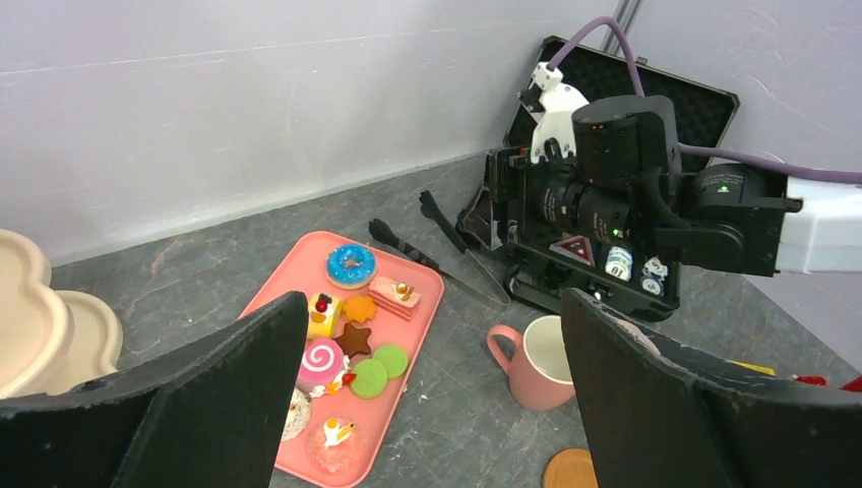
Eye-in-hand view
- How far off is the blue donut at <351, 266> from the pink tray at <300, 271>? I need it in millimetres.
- My estimate is 74 mm.
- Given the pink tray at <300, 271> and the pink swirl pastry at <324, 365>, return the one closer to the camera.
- The pink swirl pastry is nearer the lens.
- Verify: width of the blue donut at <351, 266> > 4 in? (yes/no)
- no
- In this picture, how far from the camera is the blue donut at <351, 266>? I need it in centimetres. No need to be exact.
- It's about 59 cm away.
